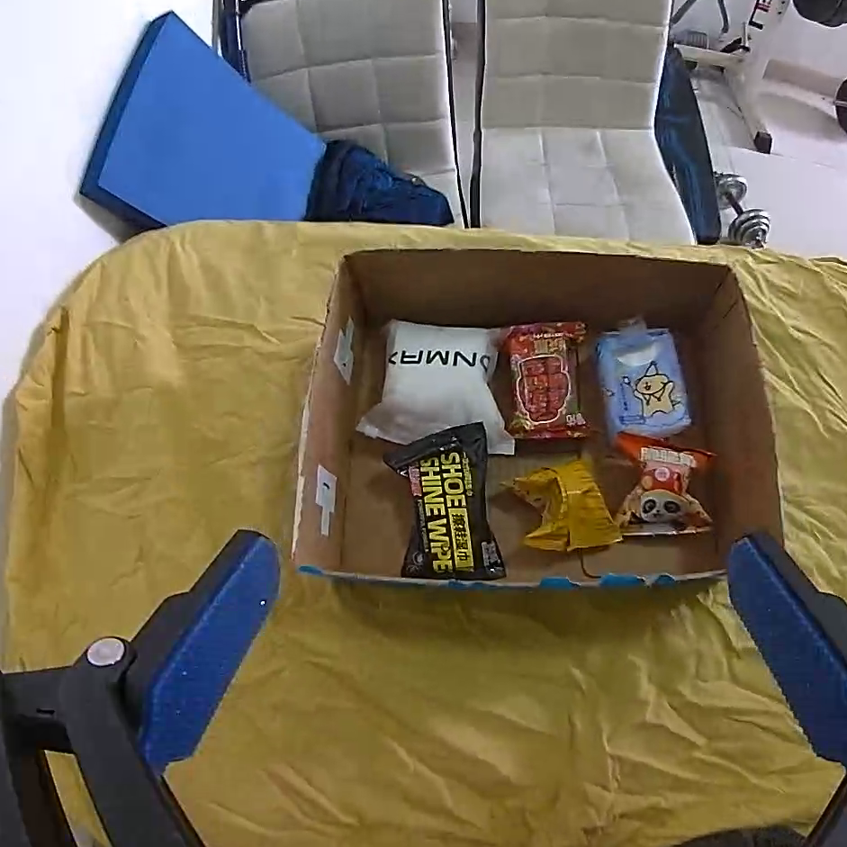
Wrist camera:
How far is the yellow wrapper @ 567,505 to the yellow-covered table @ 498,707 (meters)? 0.166
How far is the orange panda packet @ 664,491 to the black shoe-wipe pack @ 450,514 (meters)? 0.160
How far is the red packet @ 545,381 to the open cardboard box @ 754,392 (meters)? 0.169
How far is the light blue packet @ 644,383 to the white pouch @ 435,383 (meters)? 0.171
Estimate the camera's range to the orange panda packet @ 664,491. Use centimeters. 38.9
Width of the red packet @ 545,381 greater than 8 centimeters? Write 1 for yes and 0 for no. 0
